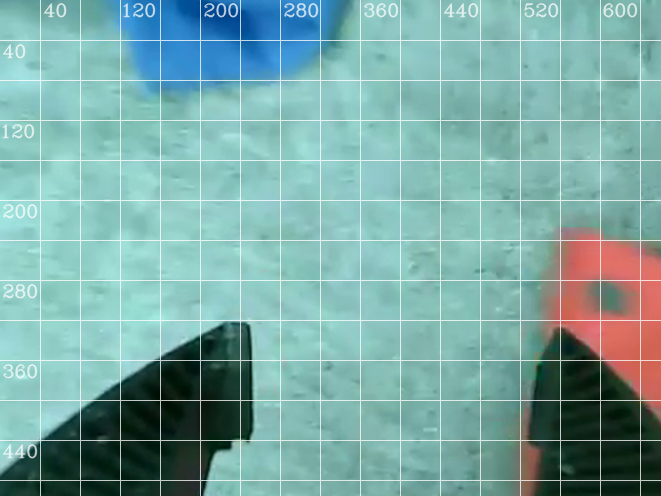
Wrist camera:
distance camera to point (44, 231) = 20.2 centimetres
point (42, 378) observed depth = 22.1 centimetres
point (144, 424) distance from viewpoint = 10.2 centimetres
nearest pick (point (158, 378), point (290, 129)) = point (158, 378)
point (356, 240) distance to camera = 21.0 centimetres
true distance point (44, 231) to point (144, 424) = 11.6 centimetres
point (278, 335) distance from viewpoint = 22.0 centimetres
